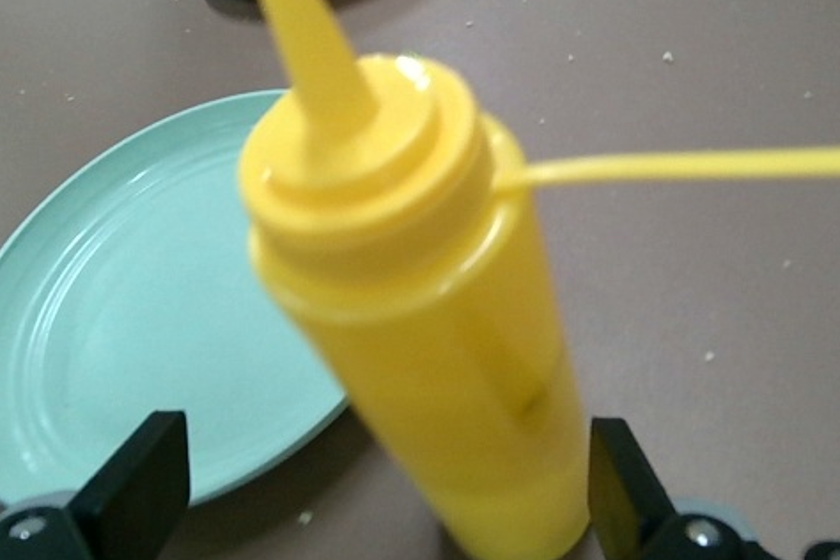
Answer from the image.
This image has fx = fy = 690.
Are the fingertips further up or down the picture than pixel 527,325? Down
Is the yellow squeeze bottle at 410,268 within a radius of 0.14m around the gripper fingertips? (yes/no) Yes
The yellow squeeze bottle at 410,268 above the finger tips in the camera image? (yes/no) Yes
